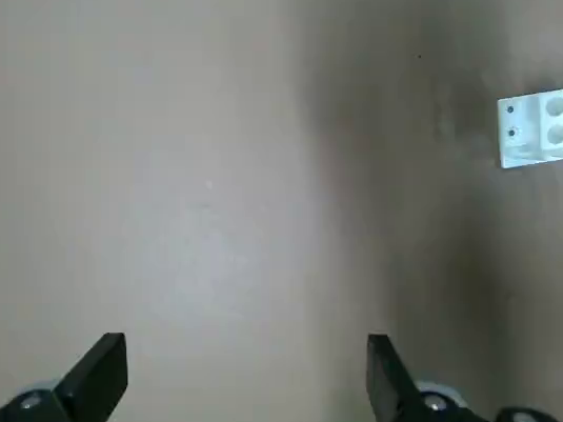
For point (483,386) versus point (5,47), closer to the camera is point (5,47).
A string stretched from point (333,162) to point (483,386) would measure 454 mm.
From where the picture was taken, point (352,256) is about 632 mm away.
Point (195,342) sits 652 mm from the camera.
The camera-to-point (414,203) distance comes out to 619 mm.
